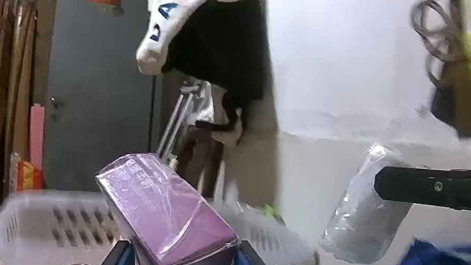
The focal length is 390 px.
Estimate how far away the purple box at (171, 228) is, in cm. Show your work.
True size: about 3.2 cm
Endpoints: (135, 247), (211, 209)
Size in the image = sqrt((211 - 135)^2 + (247 - 209)^2) = 85 px
Distance = focal length * true size / size in the image = 390 * 3.2 / 85 = 14.7 cm
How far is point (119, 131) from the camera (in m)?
2.712
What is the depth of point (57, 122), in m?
2.535
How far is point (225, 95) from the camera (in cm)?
136.8
